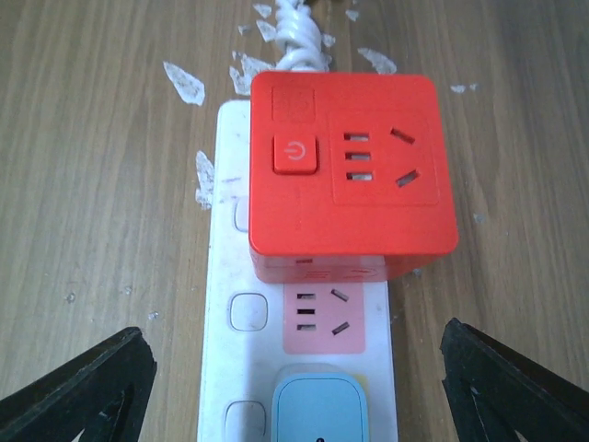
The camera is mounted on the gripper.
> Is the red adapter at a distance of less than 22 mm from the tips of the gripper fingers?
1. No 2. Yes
1. No
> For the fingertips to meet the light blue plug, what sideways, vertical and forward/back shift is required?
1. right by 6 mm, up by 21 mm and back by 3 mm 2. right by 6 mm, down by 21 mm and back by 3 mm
2. right by 6 mm, down by 21 mm and back by 3 mm
